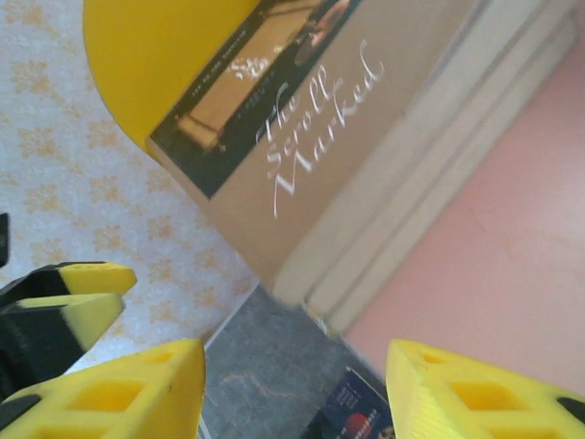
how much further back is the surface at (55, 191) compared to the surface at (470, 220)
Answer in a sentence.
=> How much farther the surface at (55, 191) is than the surface at (470, 220) from the camera: 49.2cm.
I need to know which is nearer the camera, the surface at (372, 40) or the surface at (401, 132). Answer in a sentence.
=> In the depth comparison of the surface at (372, 40) and the surface at (401, 132), the closer one is the surface at (401, 132).
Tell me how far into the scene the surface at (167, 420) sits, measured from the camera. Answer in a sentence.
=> From the viewpoint of this photo, the surface at (167, 420) is 6.9cm away.
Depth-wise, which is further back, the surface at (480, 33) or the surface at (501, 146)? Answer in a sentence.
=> In terms of distance to the camera, between the surface at (480, 33) and the surface at (501, 146) the larger belongs to the surface at (501, 146).
